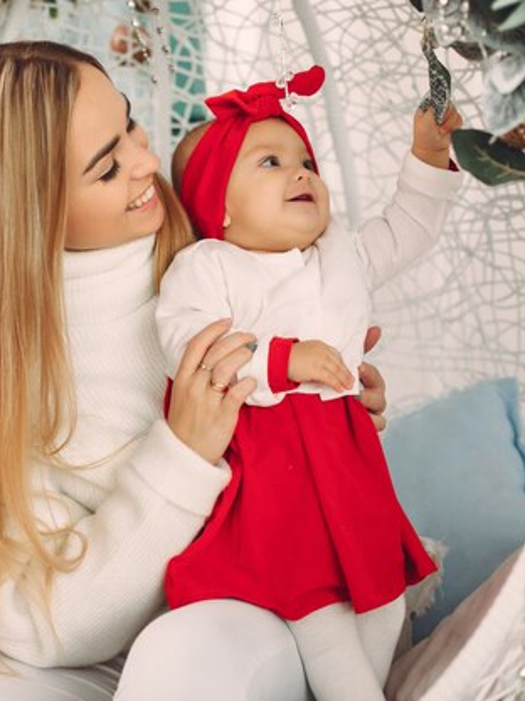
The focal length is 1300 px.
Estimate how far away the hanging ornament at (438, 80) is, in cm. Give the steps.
Opposite edges: (433, 29), (436, 123)
Actual size ≈ 10.2 cm
Apparent size = √((436 - 433)² + (123 - 29)²) = 94 px
Distance from the camera = focal length × actual size / apparent size = 1300 × 10.2 / 94 = 141.1 cm
